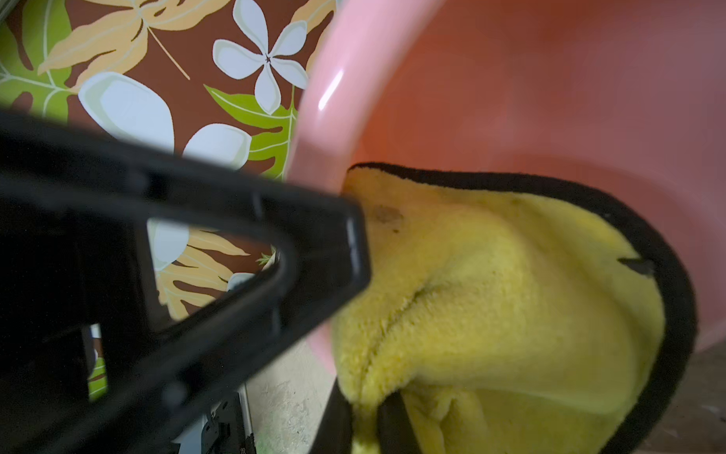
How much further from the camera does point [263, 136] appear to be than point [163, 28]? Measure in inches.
around 4.3 inches
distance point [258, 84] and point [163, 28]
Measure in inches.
around 5.0 inches
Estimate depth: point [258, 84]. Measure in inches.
around 16.6 inches
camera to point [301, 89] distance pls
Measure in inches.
around 18.1 inches
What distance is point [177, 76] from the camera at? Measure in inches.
around 14.6 inches
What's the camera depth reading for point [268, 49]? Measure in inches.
around 16.2 inches
